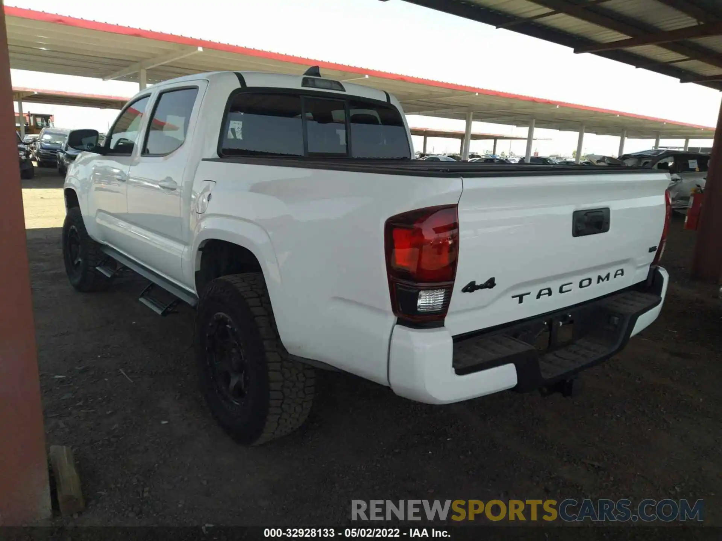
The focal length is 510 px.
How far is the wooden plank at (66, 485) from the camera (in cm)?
232.0
